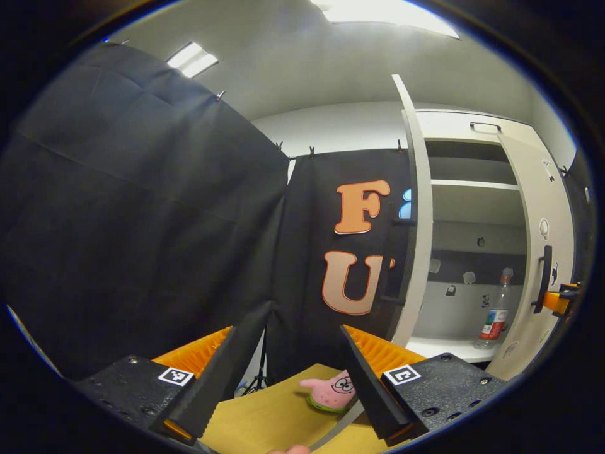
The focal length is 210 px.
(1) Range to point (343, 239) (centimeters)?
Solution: It's about 106.7 cm away.
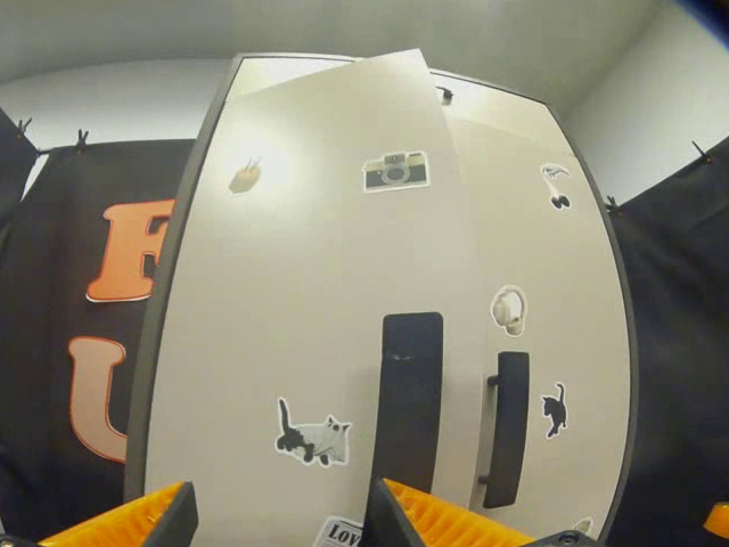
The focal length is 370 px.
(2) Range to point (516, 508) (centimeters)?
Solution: It's about 26.6 cm away.
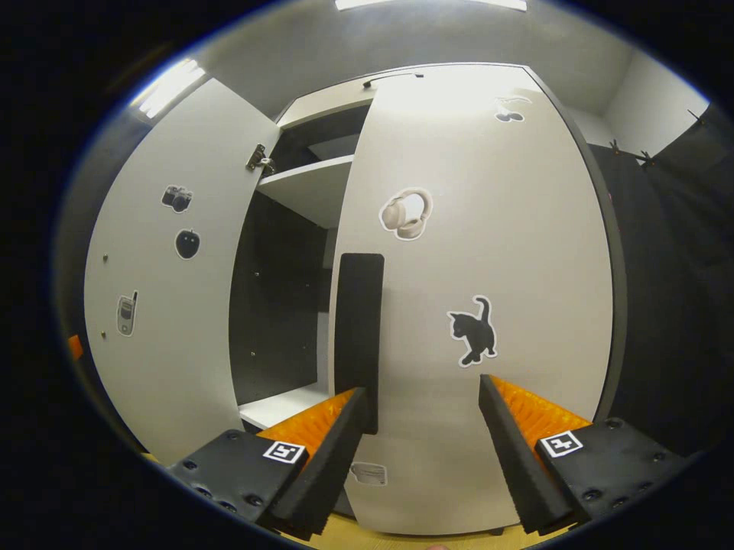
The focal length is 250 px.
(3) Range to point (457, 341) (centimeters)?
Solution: It's about 17.1 cm away.
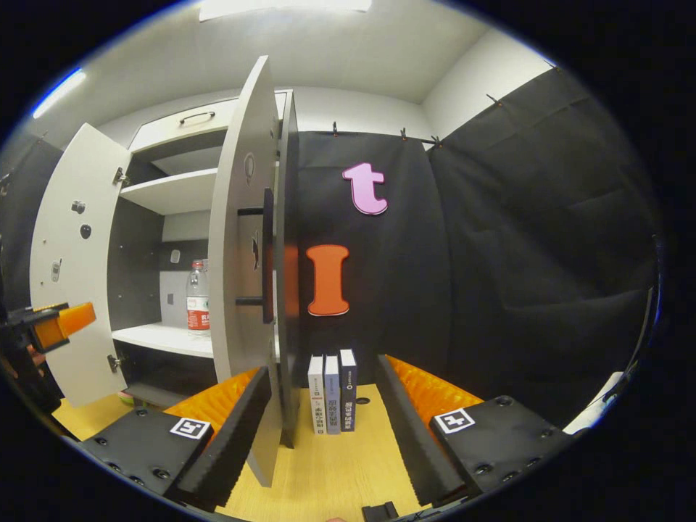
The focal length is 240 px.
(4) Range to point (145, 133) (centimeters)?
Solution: It's about 39.9 cm away.
